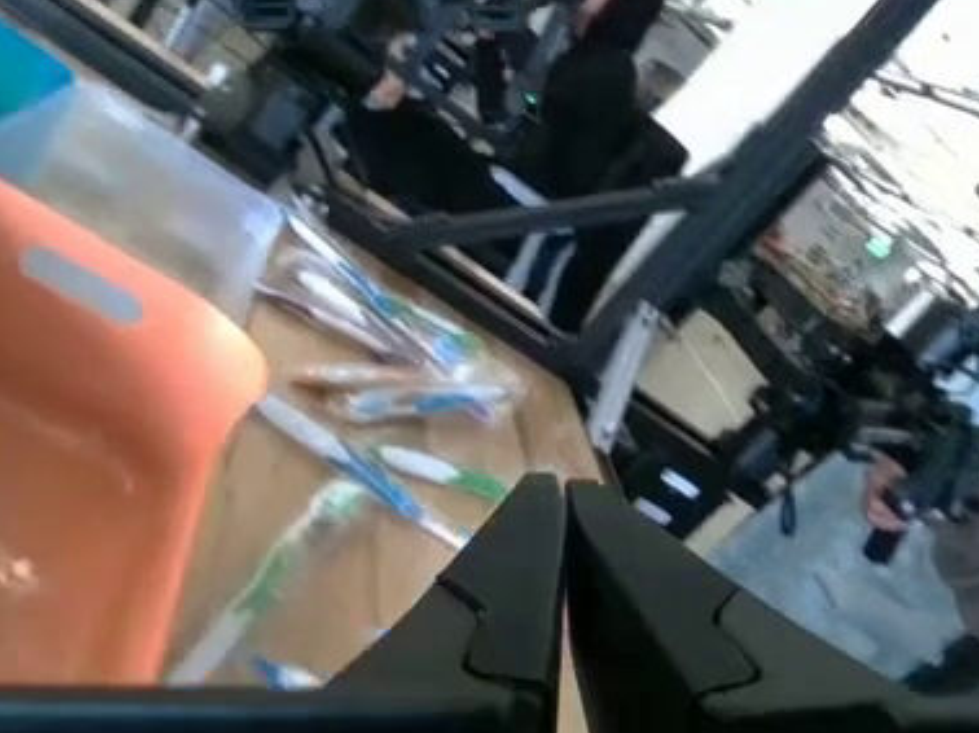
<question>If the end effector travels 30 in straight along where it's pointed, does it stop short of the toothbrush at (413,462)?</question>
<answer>no</answer>
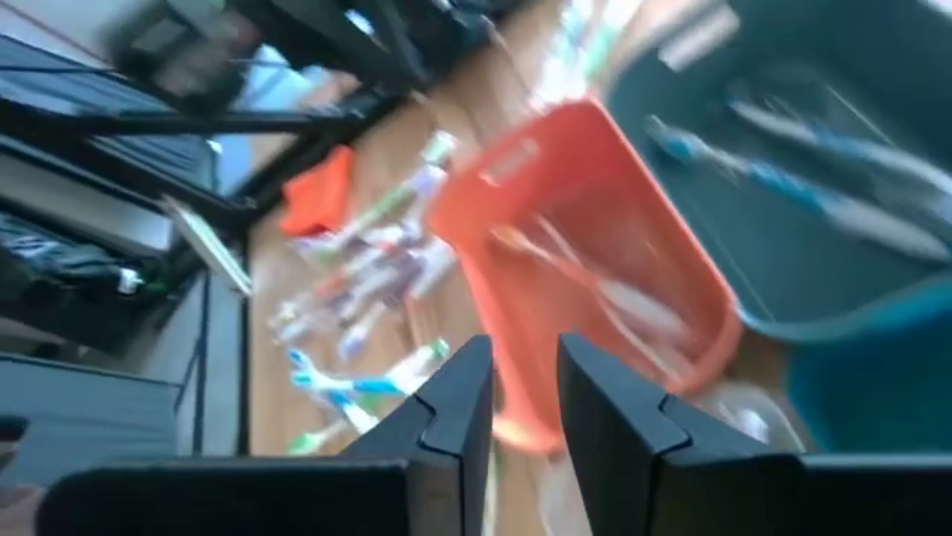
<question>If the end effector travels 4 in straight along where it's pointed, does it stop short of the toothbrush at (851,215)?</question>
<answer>yes</answer>
